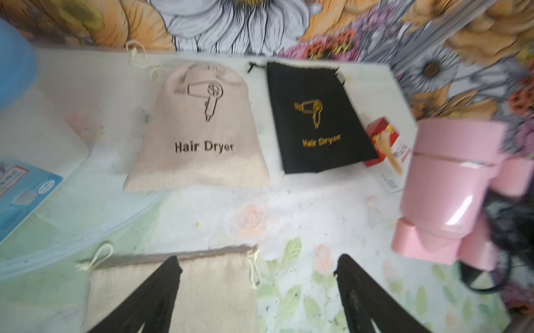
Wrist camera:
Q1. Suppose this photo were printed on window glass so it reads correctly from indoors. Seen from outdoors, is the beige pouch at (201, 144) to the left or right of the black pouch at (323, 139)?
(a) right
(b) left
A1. a

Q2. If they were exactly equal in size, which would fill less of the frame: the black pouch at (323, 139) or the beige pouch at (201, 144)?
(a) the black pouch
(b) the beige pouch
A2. a

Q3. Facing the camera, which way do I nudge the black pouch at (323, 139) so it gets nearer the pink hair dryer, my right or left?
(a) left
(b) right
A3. a

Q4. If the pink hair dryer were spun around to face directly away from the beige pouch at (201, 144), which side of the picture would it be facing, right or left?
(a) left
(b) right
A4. b

